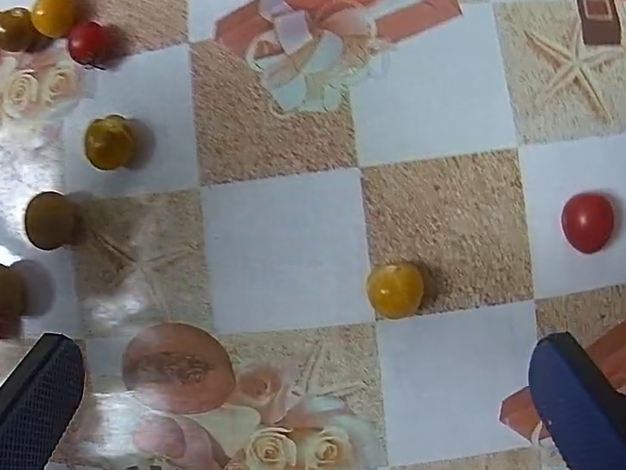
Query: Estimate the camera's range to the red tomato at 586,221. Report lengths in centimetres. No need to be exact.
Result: About 18 centimetres from the camera.
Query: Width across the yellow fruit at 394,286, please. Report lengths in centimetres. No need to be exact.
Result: Looks like 2 centimetres.
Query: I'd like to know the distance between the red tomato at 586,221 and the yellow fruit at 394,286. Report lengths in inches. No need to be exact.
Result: It's about 3 inches.
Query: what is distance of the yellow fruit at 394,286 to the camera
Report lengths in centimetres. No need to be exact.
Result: It's 19 centimetres away.
